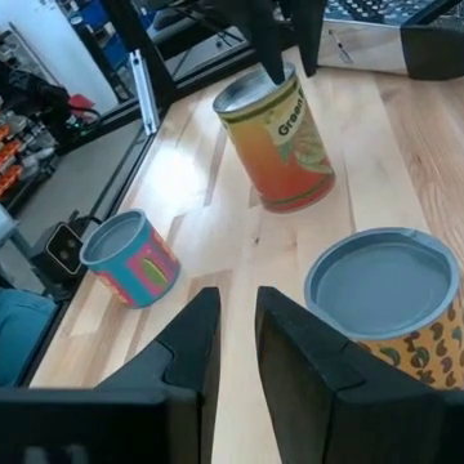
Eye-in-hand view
further back: the can at pixel (262,108) or the perforated metal grater at pixel (424,39): The perforated metal grater
the can at pixel (262,108) aperture needed: 64 mm
the can at pixel (262,108) longest visible dimension: 116 mm
